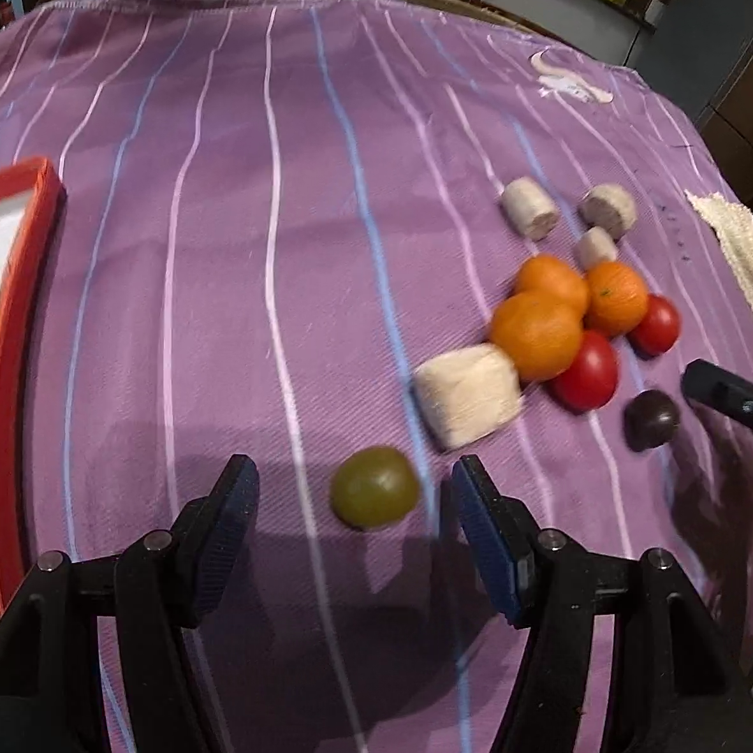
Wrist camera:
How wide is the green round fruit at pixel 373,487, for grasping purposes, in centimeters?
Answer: Roughly 2.9 cm.
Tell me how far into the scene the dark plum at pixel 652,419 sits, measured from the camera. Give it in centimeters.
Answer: Roughly 13.6 cm.
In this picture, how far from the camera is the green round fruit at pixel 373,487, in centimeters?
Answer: Roughly 10.9 cm.
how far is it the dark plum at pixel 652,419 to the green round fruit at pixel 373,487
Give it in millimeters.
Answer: Roughly 129 mm.
